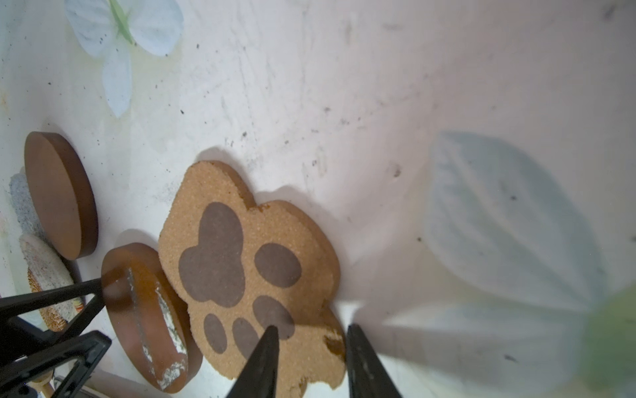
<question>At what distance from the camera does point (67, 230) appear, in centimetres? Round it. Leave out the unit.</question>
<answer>20</answer>
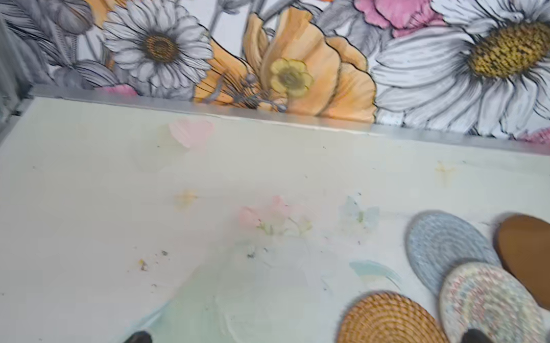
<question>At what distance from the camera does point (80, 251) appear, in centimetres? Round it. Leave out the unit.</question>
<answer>34</answer>
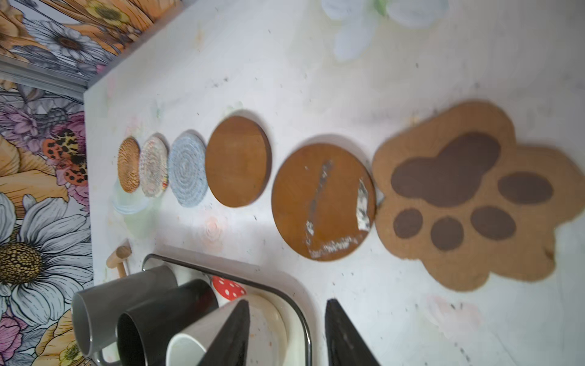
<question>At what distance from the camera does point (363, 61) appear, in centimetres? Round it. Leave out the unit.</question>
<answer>19</answer>
